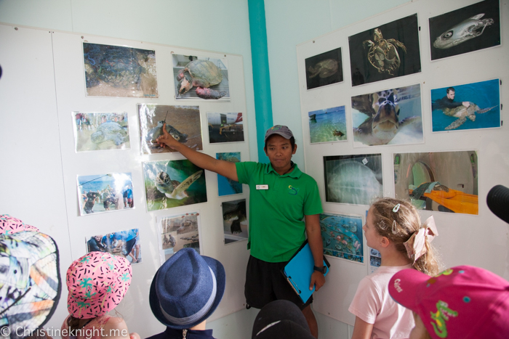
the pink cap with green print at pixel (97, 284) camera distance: 117 cm
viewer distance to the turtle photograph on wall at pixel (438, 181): 159 cm
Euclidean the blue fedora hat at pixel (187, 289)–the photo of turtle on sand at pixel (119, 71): 126 cm
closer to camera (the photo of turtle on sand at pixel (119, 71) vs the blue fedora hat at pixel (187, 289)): the blue fedora hat
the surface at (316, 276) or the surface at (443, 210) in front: the surface at (443, 210)
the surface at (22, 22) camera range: 160 cm
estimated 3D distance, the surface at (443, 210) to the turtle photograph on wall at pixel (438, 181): 14 cm
